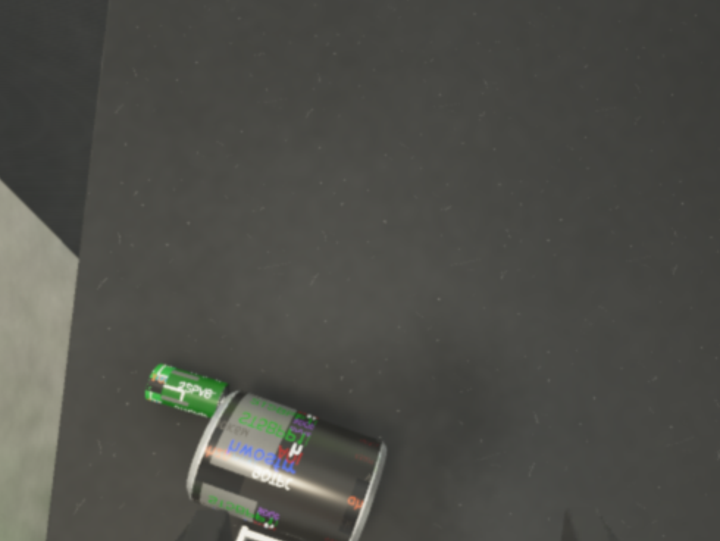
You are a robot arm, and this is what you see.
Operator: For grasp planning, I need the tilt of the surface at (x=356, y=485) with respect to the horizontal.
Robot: 5°
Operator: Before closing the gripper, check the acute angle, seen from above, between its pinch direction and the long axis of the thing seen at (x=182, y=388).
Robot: 15°
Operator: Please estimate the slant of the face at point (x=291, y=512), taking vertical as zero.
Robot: 50°
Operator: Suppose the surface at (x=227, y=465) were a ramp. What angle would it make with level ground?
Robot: 17°
